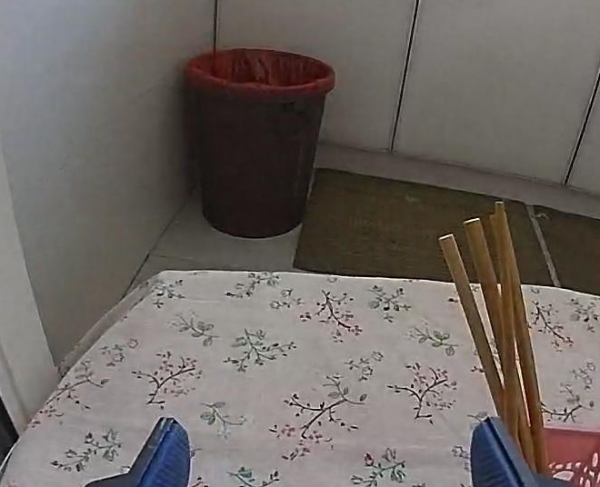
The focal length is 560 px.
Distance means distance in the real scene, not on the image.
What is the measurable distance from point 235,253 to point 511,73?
0.66 meters

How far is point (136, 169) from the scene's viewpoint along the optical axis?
34.13 inches

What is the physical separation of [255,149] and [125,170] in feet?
0.75

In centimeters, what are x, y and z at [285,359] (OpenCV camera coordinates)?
(-1.2, 9.3, 44.6)

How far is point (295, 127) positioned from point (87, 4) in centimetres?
42.4

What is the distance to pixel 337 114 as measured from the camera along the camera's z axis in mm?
1182

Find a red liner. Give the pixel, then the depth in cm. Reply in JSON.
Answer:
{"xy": [260, 69], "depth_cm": 107.0}

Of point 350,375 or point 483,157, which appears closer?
point 350,375

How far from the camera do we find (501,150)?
1.16 meters

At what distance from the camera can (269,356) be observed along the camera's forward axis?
447mm

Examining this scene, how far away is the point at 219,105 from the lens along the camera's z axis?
900 millimetres

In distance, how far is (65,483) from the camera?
0.34m

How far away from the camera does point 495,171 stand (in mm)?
1195

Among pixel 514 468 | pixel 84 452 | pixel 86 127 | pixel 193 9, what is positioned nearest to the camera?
pixel 514 468

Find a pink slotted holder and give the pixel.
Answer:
(580, 470)

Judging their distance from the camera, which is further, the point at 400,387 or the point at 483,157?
the point at 483,157

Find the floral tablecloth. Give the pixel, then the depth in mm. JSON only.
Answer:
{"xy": [298, 424], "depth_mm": 396}

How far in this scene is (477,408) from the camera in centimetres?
41.3

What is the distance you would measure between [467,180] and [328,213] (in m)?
0.35

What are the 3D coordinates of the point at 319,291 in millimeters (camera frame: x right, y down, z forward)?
(18, 43, 512)
